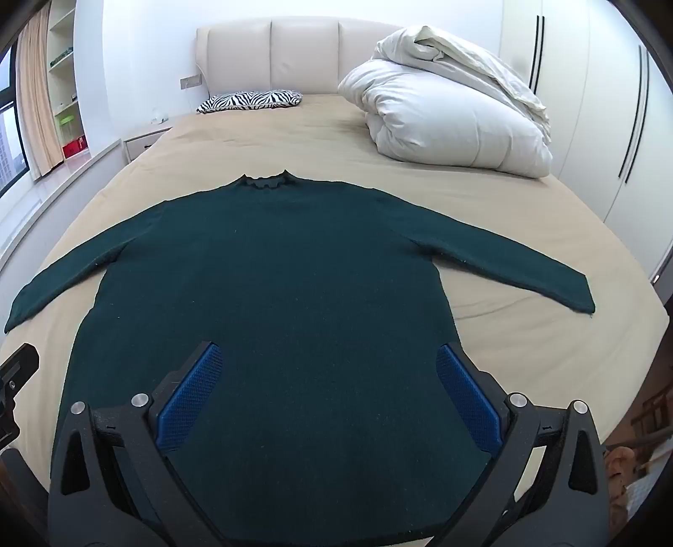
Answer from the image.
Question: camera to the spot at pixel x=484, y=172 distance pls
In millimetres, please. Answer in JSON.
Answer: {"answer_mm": 596}

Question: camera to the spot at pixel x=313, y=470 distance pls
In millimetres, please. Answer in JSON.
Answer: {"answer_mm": 163}

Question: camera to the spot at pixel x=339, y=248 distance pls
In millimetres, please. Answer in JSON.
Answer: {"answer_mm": 349}

